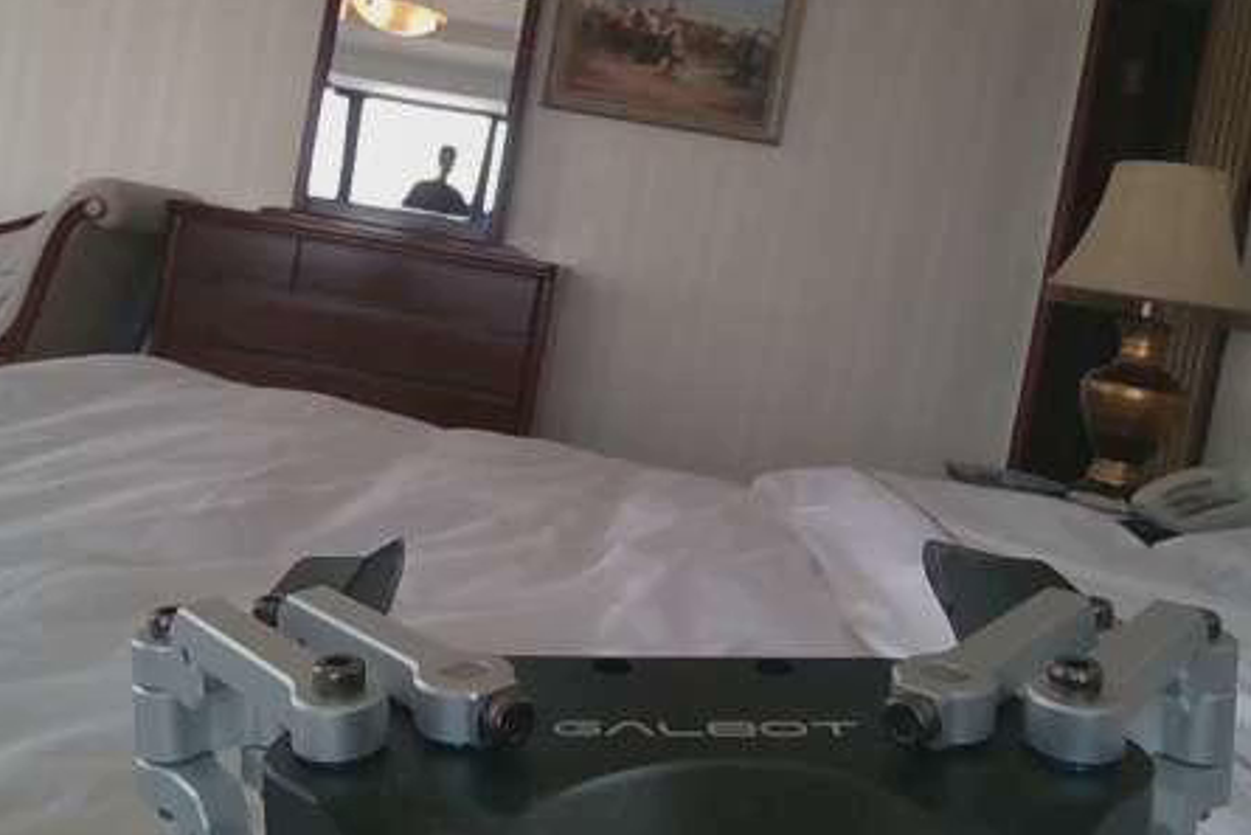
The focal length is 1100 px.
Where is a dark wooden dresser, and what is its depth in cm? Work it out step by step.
Position in the image: (423, 327)
Edge pixels: (163, 284), (543, 347)
Size in pixels = √((543 − 163)² + (347 − 284)²) = 385 px
True size ≈ 113.7 cm
Distance = focal length × true size / size in pixels = 1100 × 113.7 / 385 = 324.9 cm
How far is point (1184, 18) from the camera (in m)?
3.39
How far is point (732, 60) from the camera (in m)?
3.66
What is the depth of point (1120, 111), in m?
3.50
